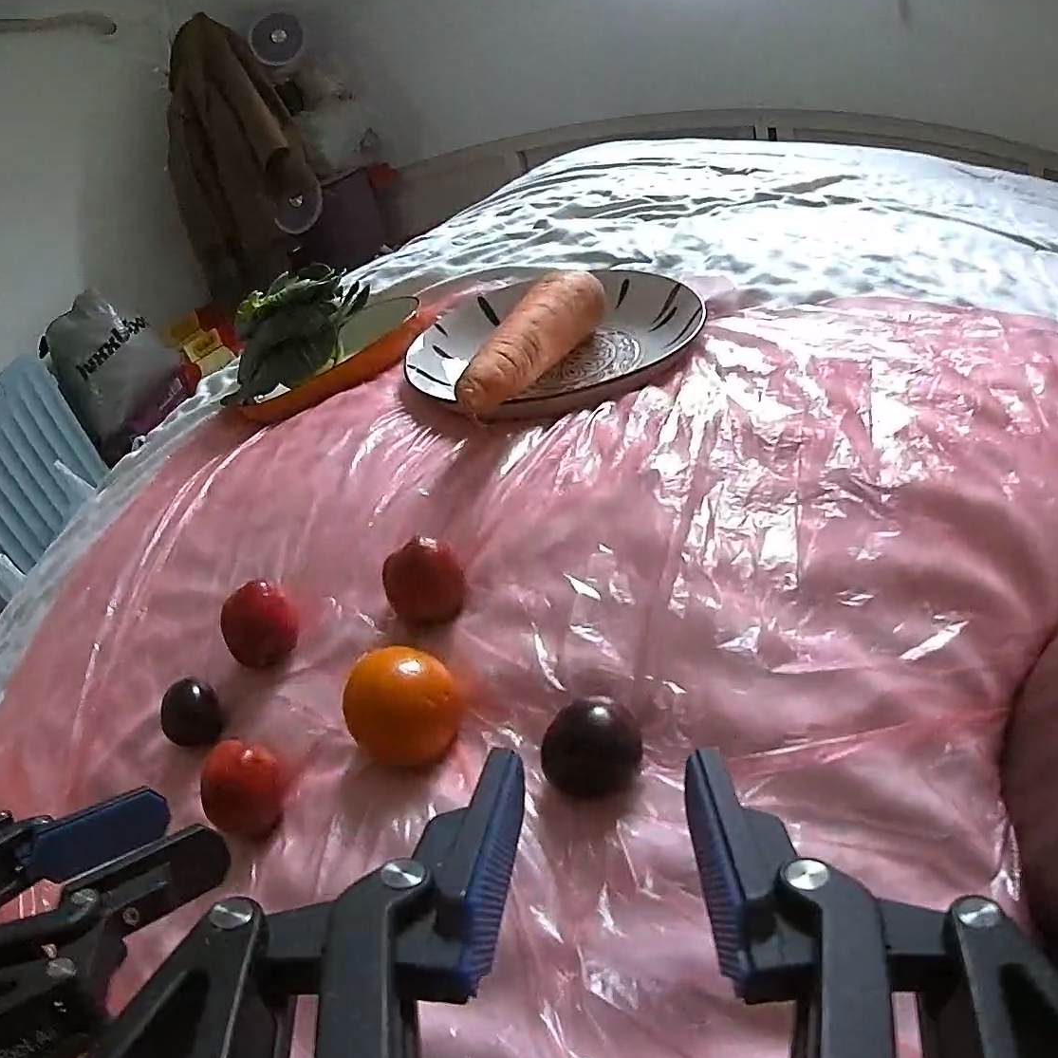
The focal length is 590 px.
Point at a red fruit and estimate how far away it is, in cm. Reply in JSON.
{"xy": [258, 620], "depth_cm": 20.0}
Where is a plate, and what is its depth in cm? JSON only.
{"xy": [654, 315], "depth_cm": 36.2}
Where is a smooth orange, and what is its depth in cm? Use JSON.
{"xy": [400, 701], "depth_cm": 16.5}
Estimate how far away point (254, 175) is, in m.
1.022
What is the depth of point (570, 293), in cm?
32.2
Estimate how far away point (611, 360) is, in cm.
32.7
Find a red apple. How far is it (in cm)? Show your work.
Position in the image: (421, 577)
Endpoints: (401, 547), (449, 620)
Span in the image = sqrt((449 - 401)^2 + (620 - 547)^2) = 87 px
Real span: about 3.2 cm
Distance = focal length * real span / span in the image = 590 * 3.2 / 87 = 21.7 cm
